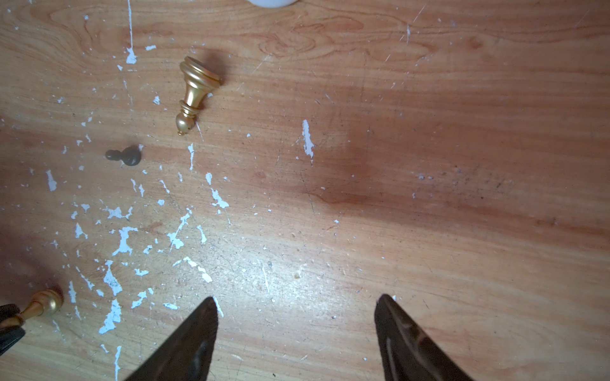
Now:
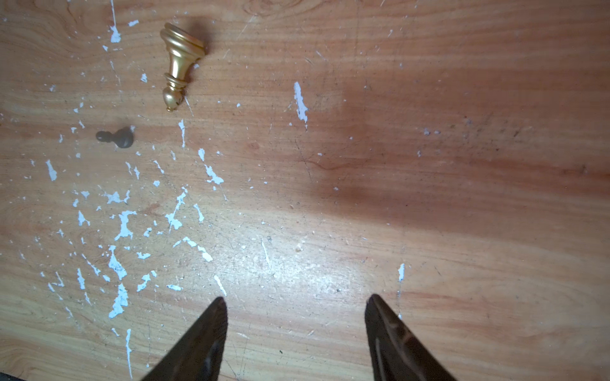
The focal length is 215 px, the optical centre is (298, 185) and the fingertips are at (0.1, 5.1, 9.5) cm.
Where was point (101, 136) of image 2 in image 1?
[110, 155]
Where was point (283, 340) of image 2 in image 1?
[277, 364]
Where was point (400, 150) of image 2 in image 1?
[396, 190]
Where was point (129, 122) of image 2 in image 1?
[137, 140]
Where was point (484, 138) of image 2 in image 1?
[471, 187]
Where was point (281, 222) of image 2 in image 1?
[282, 249]
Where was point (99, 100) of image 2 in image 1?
[108, 116]
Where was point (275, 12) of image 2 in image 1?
[289, 55]
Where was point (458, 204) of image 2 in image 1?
[446, 244]
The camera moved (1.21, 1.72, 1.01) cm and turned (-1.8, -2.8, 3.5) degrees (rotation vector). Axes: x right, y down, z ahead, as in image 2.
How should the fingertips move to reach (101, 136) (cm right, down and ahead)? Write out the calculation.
Same point in image 1: (110, 155)
Lens distortion: small
With the camera's turn undone = (110, 155) rotated by (1.8, 2.8, -3.5) degrees = (126, 160)
Disparity in x = 126 - 101 = 25 px
Pixels from centre = 126 - 298 = -172 px
Depth = (focal length * move right - pixels from centre * move ahead) / disparity = (215 * 1.21 - (-172) * 1.01) / 25 = (260.15 - (-173.72)) / 25 = 433.87 / 25 = 17.4 cm
Right of the camera ≈ -16.0 cm
Down from the camera ≈ -3.7 cm
Offset = (right, down, depth) - fingertips = (-16.0, -3.7, 17.4) - (0.1, 5.1, 9.5) = (-16.1, -8.8, 7.9) cm
Is that point where the fingertips would close? no
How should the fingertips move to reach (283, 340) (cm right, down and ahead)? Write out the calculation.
Same point in image 1: (277, 364)
Lens distortion: small
With the camera's turn undone = (277, 364) rotated by (1.8, 2.8, -3.5) degrees = (298, 353)
Disparity in x = 298 - 283 = 15 px
Pixels from centre = 298 - 298 = 0 px
Depth = (focal length * move right - pixels from centre * move ahead) / disparity = (215 * 1.21 - 0 * 1.01) / 15 = (260.15 - 0) / 15 = 260.15 / 15 = 17.3 cm
Right of the camera ≈ -1.2 cm
Down from the camera ≈ 11.7 cm
Offset = (right, down, depth) - fingertips = (-1.2, 11.7, 17.3) - (0.1, 5.1, 9.5) = (-1.3, 6.6, 7.8) cm
Is that point where the fingertips would close? no
